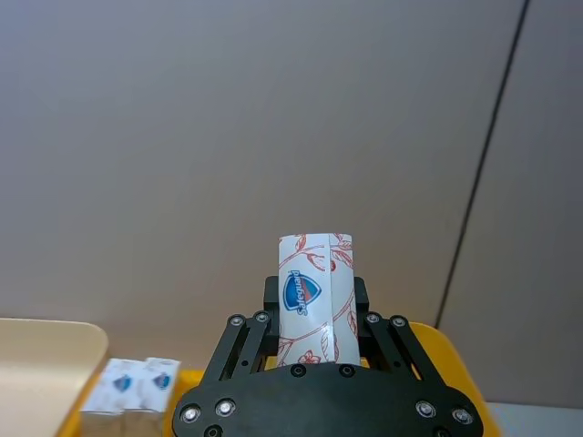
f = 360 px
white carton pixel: (314, 301)
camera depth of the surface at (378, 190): 35 cm
